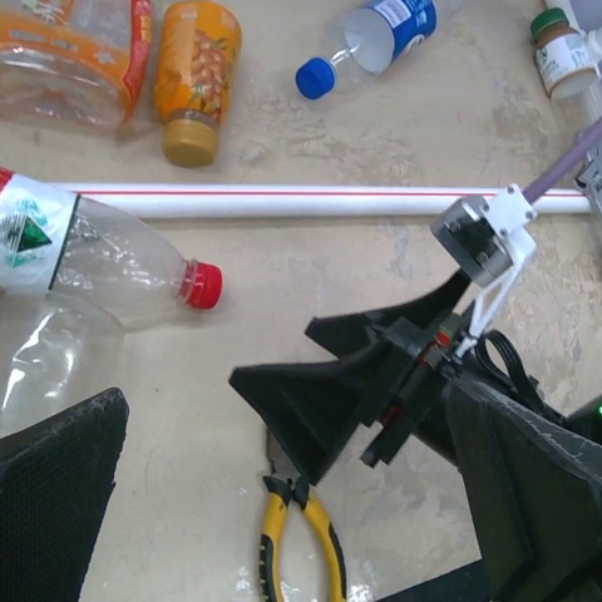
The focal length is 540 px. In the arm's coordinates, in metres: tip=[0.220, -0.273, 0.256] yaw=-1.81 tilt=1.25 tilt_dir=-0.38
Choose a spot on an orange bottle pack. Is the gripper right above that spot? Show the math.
Orange bottle pack: at (201, 25)
Where the gripper would land: (166, 465)
Error right in the picture: about -0.021 m (as if seen from straight overhead; perspective puts the point's pixel right of the landing spot)
Error up in the picture: about 0.301 m
Picture right, in the arm's axes = (cos(yaw), sin(yaw)) = (cos(-1.81), sin(-1.81)) = (-0.237, -0.972)
Picture up, in the arm's axes = (-sin(yaw), cos(yaw)) = (0.972, -0.237)
Move = error right * picture right + error up * picture up = -0.021 * (-0.237, -0.972) + 0.301 * (0.972, -0.237) = (0.298, -0.051) m
Target = tip + move = (0.220, -0.273) + (0.298, -0.051) = (0.518, -0.324) m
Length of the move = sqrt(0.298^2 + (-0.051)^2) = 0.302 m
Lined up (within 0.02 m)? 0.302 >= 0.02, so no
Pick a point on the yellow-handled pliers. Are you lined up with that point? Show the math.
Yellow-handled pliers: at (289, 489)
Where the gripper would land: (166, 465)
Error right in the picture: about 0.081 m
Error up in the picture: about -0.013 m
Picture right, in the arm's axes = (cos(yaw), sin(yaw)) = (cos(-1.81), sin(-1.81)) = (-0.237, -0.972)
Picture up, in the arm's axes = (-sin(yaw), cos(yaw)) = (0.972, -0.237)
Move = error right * picture right + error up * picture up = 0.081 * (-0.237, -0.972) + (-0.013) * (0.972, -0.237) = (-0.032, -0.076) m
Target = tip + move = (0.220, -0.273) + (-0.032, -0.076) = (0.188, -0.349) m
Length of the move = sqrt((-0.032)^2 + (-0.076)^2) = 0.082 m
Lined up (within 0.02 m)? 0.082 >= 0.02, so no
